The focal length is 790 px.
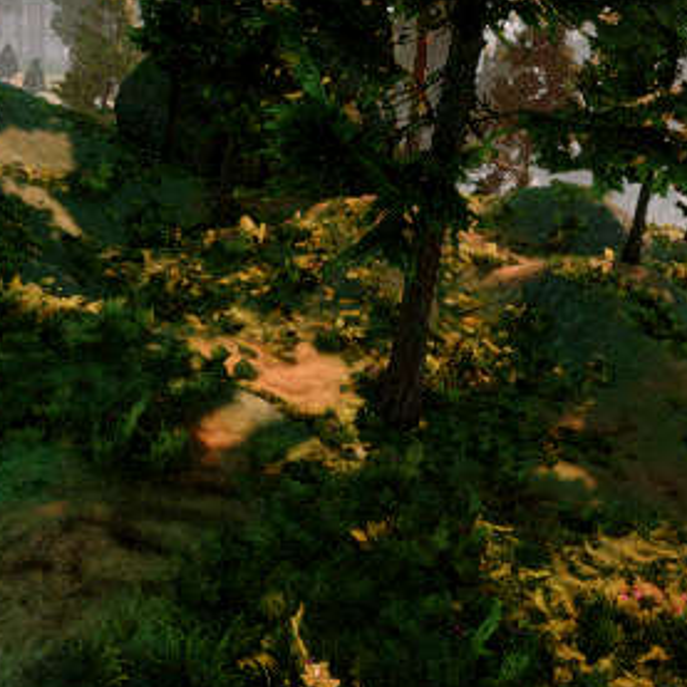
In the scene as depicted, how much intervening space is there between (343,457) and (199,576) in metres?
2.15

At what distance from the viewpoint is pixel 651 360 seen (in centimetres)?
1063

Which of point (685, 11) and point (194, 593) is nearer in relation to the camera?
point (194, 593)

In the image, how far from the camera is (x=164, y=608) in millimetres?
4807

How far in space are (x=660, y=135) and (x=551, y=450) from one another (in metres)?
4.06

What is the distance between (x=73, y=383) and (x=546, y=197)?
584 inches

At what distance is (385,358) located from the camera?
445 inches

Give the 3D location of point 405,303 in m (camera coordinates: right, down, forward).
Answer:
(0.76, -0.49, 9.02)

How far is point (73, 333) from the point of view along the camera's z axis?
22.9 feet

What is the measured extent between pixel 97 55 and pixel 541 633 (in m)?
69.5

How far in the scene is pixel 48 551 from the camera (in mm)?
5176

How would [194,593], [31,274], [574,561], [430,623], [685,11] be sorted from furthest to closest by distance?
[685,11], [31,274], [574,561], [430,623], [194,593]

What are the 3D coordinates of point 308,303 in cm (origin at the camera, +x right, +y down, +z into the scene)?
(-43, -64, 1196)

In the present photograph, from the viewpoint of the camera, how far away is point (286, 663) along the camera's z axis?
4658 mm

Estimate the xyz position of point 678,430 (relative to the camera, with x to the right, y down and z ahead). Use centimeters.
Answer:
(419, 106, 952)

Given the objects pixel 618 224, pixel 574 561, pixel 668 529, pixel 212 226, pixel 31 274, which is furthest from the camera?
pixel 618 224

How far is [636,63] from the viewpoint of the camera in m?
11.1

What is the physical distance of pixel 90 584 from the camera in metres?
4.93

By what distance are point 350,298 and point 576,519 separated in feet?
18.1

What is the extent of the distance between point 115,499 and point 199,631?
1471 mm

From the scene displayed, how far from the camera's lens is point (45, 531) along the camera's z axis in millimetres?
5320

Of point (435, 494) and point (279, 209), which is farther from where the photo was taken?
point (279, 209)

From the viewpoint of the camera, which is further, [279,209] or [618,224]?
[618,224]
